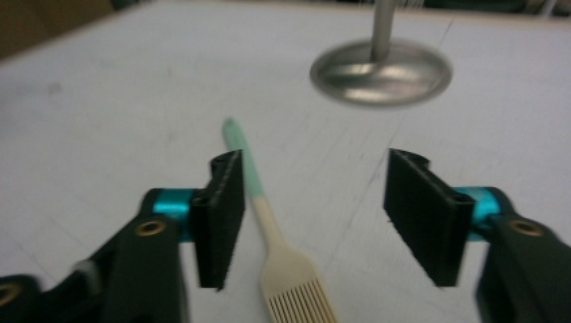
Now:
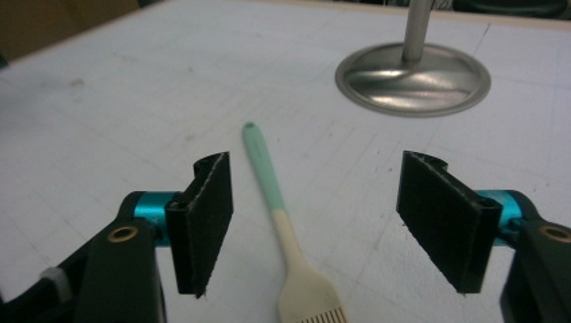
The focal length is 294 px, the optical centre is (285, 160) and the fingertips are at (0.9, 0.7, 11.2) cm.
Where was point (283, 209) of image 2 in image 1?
[263, 196]
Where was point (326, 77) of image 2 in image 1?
[301, 74]
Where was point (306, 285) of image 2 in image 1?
[285, 262]
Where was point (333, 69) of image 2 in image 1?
[307, 67]
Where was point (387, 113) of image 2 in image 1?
[358, 107]
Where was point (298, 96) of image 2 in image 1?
[275, 93]
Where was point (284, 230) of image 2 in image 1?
[265, 215]
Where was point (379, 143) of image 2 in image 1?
[351, 133]
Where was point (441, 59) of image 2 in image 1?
[406, 55]
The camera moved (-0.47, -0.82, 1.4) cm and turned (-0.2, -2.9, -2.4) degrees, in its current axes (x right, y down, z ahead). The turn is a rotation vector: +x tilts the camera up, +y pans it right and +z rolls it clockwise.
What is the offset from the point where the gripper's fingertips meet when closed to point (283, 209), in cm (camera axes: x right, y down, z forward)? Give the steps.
Same point in image 1: (263, 196)
Lens distortion: small
Without the rotation = (263, 196) rotated by (0.2, 2.9, 2.4) degrees = (276, 194)
Shift in y = 194 − 209 = -15 px
Pixels from centre = 194 − 160 = 34 px
Depth = (focal length × move down − pixels from centre × move ahead) / shift = (294 × (-0.82) − 34 × 1.4) / (-15) = (-241.08 − 47.6) / (-15) = -288.68 / (-15) = 19.2 cm
Right of the camera = (x − centre x) × depth / focal length = (283 − 285) × 19.2 / 294 = -0.1 cm
Down from the camera = (y − centre y) × depth / focal length = (209 − 160) × 19.2 / 294 = 3.2 cm
Offset = (right, down, depth) − fingertips = (-0.1, 3.2, 19.2) − (0.9, 0.7, 11.2) = (-1.0, 2.5, 8.0) cm
Between the fingers? no
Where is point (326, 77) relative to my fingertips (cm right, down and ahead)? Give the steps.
Same point in image 1: (301, 74)
Lens distortion: small
Without the rotation = (301, 74) rotated by (0.2, 2.9, 2.4) degrees = (320, 74)
Shift in x = 320 − 326 = -6 px, too small to triangulate
Depth ≈ 31.8 cm
Right of the camera = (x − centre x) × depth / focal length = (326 − 285) × 31.8 / 294 = 4.4 cm
Down from the camera = (y − centre y) × depth / focal length = (77 − 160) × 31.8 / 294 = -9.0 cm
Offset = (right, down, depth) − fingertips = (4.4, -9.0, 31.8) − (0.9, 0.7, 11.2) = (3.5, -9.7, 20.6) cm
Between the fingers? no
